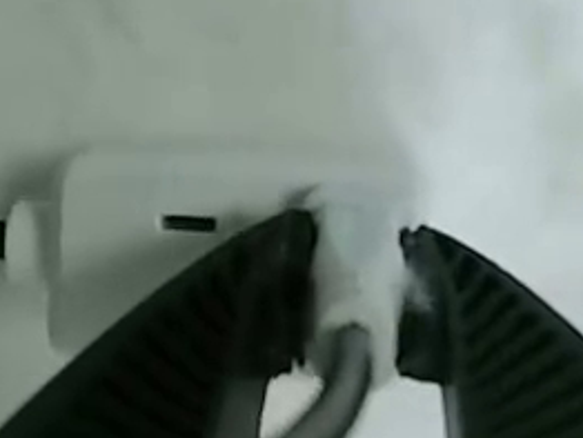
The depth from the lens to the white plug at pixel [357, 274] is 13 centimetres.
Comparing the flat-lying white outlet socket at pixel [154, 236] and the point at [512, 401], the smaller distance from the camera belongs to the point at [512, 401].
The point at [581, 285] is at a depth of 15 centimetres.
